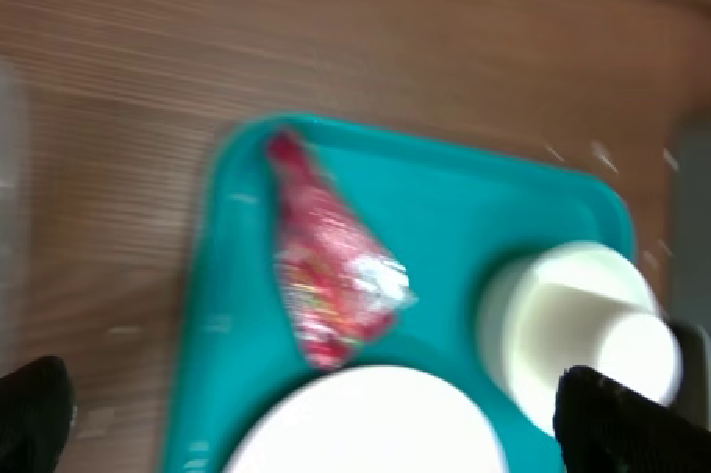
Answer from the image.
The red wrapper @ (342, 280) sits 190 millimetres from the gripper's fingertips.
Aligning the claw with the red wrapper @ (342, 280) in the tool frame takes 16 millimetres right and 90 millimetres down.
